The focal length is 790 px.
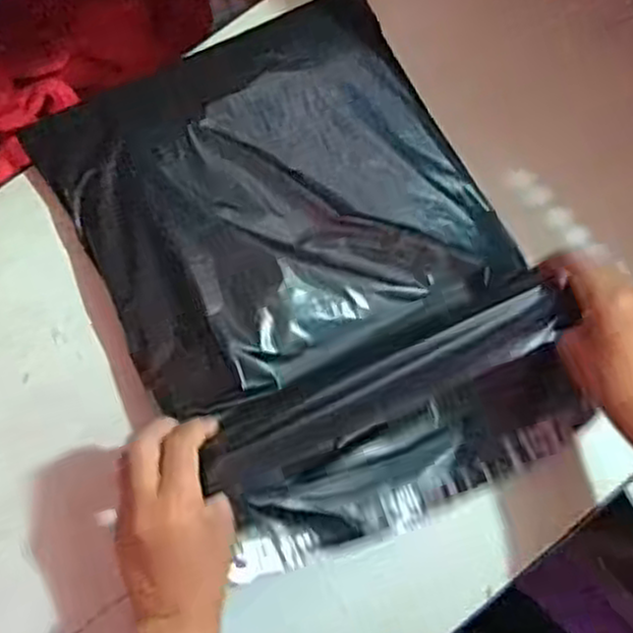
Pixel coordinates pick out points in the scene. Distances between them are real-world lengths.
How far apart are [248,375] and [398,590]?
191 mm

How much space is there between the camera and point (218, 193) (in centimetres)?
53.5

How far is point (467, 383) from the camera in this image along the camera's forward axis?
543 millimetres

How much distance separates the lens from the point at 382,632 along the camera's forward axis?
0.57 metres

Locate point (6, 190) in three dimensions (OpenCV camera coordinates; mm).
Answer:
(-232, -94, 572)

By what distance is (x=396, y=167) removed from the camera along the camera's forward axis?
563mm

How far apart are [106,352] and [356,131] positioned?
24.1 centimetres

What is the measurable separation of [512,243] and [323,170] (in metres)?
0.14

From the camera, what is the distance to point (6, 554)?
1.779ft

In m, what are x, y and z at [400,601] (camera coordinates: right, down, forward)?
(0.058, 0.198, 0.565)

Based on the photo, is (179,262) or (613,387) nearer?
(613,387)

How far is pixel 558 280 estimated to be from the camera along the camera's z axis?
51.0cm

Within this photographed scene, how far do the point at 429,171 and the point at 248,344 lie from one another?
0.603 feet

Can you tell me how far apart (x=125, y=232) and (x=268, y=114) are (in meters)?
0.13

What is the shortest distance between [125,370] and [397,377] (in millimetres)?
189

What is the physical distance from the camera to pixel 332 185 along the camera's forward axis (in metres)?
0.55

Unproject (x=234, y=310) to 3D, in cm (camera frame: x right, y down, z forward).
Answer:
(-5.4, -0.4, 51.5)

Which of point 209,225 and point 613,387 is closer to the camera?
point 613,387

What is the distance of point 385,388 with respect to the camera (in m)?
0.54

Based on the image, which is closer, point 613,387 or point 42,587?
point 613,387

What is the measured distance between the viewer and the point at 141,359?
1.775ft
